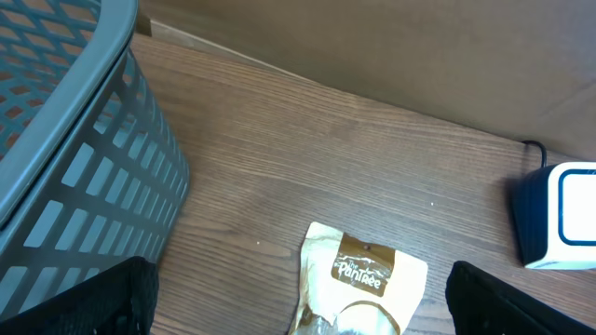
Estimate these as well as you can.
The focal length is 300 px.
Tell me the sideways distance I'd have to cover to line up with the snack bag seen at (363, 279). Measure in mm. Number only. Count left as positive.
-77
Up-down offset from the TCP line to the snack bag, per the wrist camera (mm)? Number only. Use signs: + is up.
-203
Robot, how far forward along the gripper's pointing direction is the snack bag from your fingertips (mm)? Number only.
192
